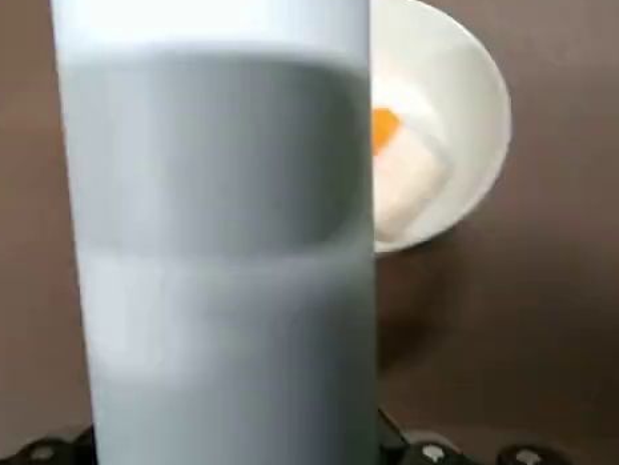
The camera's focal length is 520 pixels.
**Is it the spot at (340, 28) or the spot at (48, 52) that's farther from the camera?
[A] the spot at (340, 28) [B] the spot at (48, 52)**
[B]

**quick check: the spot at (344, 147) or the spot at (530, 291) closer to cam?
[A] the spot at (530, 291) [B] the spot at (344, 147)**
[B]

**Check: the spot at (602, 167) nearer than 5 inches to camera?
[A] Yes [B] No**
[B]

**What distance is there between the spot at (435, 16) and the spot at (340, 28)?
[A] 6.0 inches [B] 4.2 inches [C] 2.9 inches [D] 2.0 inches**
[A]

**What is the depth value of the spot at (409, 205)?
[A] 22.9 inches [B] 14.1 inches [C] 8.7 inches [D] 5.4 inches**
[C]

